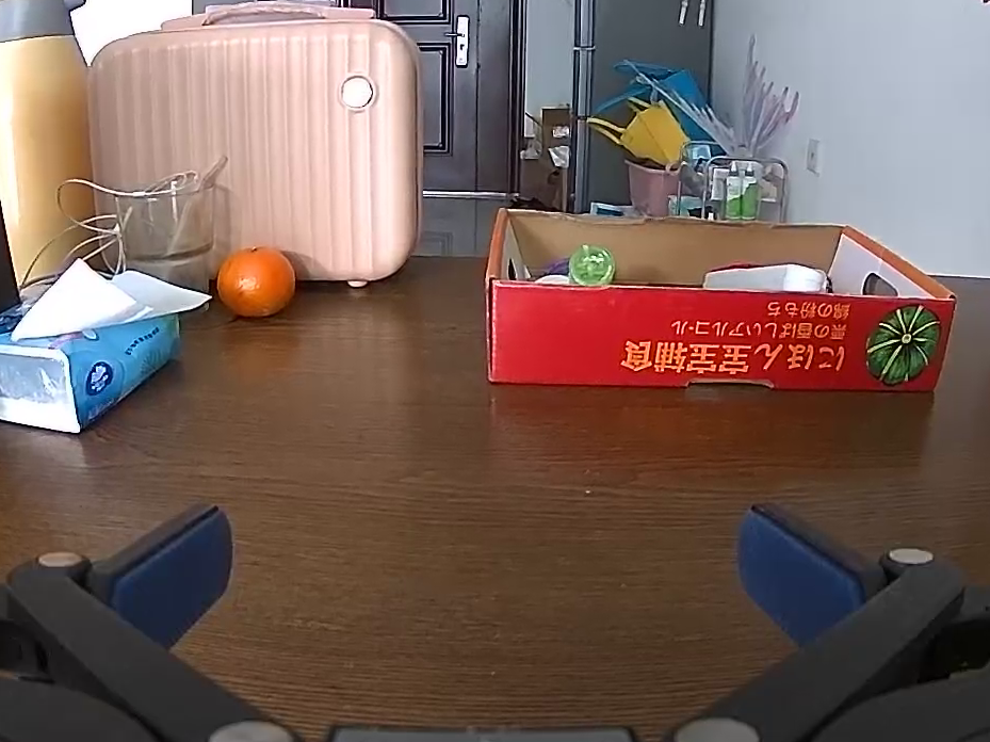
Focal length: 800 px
Q: Is the round orange seen at (257, 283) less than 110 mm wide?
(A) No (B) Yes
A: B
Q: which way does the round orange seen at (257, 283) move in the image to get to the pink case seen at (257, 139), up or down?
(A) up (B) down
A: A
